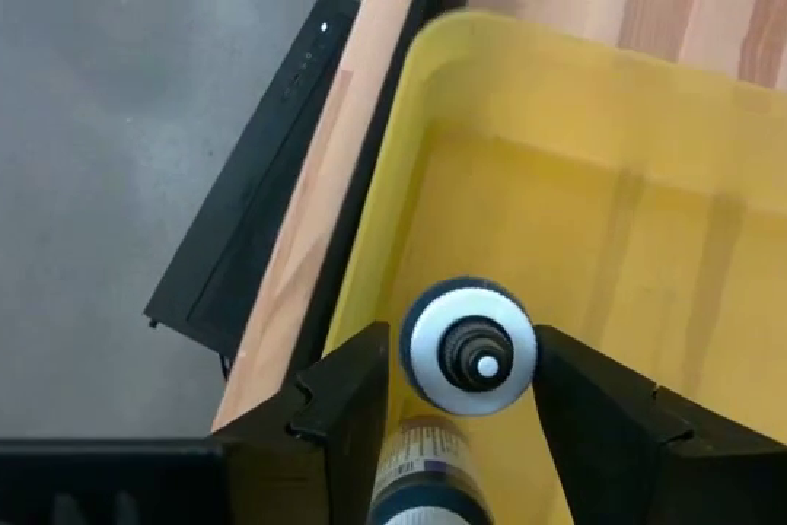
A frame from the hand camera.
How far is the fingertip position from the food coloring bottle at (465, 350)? approximately 0.7 inches
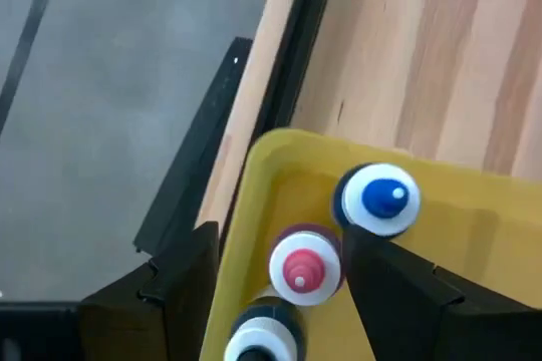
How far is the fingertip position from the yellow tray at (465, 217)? approximately 5.9 inches
